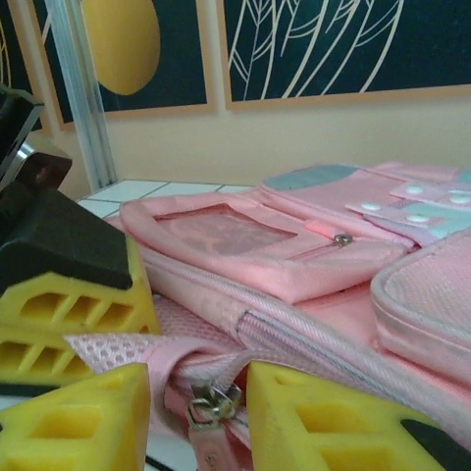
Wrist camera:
Need to align with the metal zipper slider at x=214, y=406: what's my horizontal and vertical correction (cm)?
right 0.5, then down 0.9
Q: lateral offset of the bag at x=273, y=264 from the end effector's fingertips. In cm, please.
right 3.4
Would the gripper still be short of the bag at x=273, y=264 after advancing 3.3 centimetres in the direction it points? (Y/N)
Y
